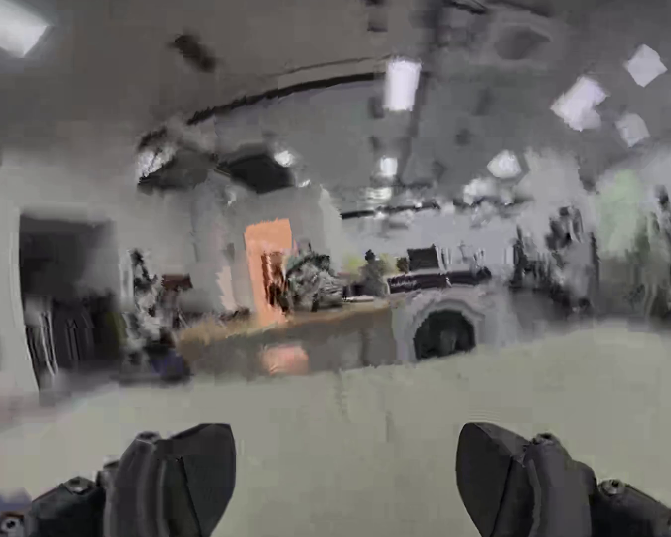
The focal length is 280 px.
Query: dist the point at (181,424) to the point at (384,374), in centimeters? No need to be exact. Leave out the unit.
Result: 59
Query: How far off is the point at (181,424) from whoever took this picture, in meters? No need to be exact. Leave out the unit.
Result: 0.53
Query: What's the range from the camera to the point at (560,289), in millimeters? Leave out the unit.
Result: 3370
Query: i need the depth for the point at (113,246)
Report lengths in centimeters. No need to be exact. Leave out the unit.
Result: 399
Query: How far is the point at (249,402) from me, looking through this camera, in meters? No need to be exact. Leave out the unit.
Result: 0.68
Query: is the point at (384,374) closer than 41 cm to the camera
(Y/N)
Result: N
